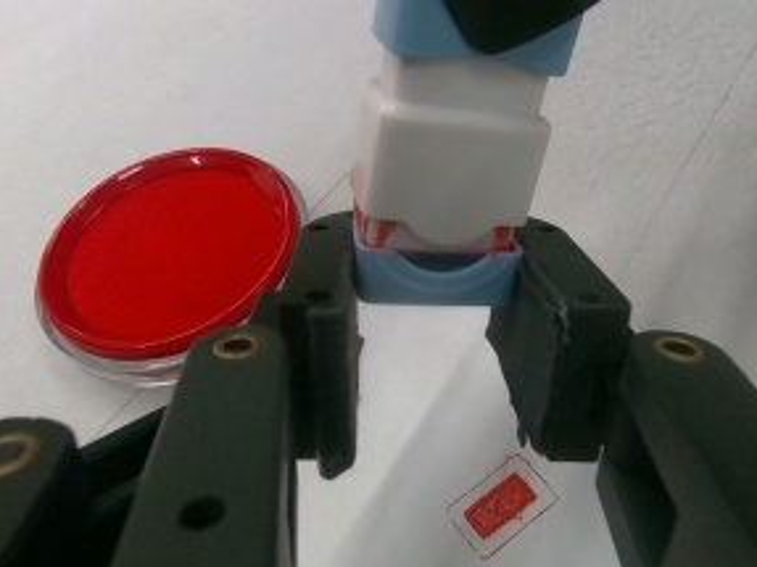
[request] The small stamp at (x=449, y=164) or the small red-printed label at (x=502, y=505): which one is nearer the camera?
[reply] The small stamp, I think.
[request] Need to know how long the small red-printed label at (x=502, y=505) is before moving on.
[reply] Estimated 0.8 inches.
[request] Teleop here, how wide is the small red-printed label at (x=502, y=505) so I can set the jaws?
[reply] About 0.5 inches across.
